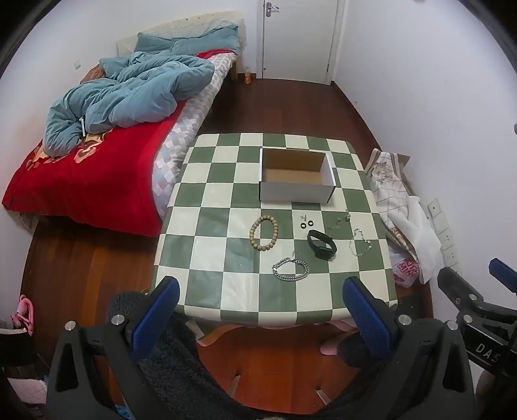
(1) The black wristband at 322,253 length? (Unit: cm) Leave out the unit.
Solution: 7.7
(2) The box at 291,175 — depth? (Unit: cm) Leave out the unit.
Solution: 54.0
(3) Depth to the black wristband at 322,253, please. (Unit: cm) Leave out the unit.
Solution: 40.8
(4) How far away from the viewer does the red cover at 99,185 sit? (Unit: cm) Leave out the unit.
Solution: 51.7
